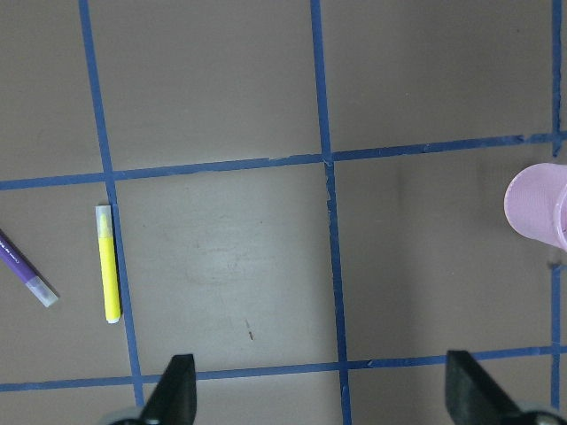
Input: Locate the cup with one point.
Output: (539, 206)
